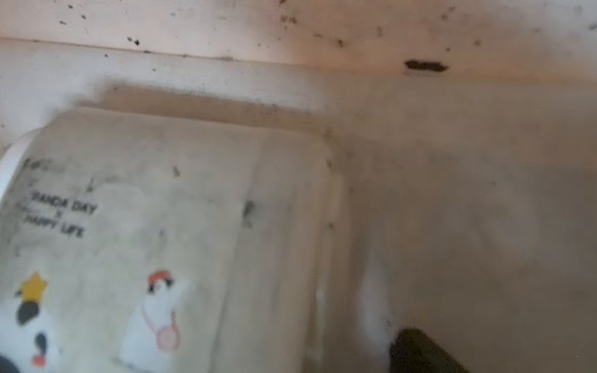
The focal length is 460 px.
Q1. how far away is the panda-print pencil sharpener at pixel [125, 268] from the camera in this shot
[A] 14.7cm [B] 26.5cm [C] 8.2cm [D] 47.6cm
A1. [C] 8.2cm

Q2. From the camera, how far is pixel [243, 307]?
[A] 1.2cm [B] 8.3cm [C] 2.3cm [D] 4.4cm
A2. [B] 8.3cm

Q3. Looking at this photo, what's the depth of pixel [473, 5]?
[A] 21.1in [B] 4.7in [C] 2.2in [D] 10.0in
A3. [B] 4.7in

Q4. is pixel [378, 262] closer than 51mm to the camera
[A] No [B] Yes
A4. [A] No

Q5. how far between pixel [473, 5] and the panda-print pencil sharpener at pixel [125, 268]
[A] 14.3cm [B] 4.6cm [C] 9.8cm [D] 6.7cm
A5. [C] 9.8cm

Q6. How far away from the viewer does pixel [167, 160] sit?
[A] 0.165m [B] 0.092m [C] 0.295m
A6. [B] 0.092m

